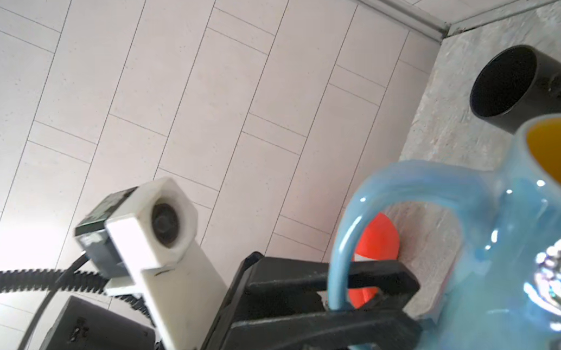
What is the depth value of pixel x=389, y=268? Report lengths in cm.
Pixel x=389, y=268 sits about 16.7 centimeters away.
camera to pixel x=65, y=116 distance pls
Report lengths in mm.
Depth: 662 millimeters.
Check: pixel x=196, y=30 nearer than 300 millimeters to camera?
No.
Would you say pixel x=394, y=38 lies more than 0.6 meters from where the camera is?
Yes.
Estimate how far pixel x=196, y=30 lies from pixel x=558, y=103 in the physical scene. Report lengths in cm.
57.4 centimeters or so.
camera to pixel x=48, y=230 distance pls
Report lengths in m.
Close to 0.682 meters.
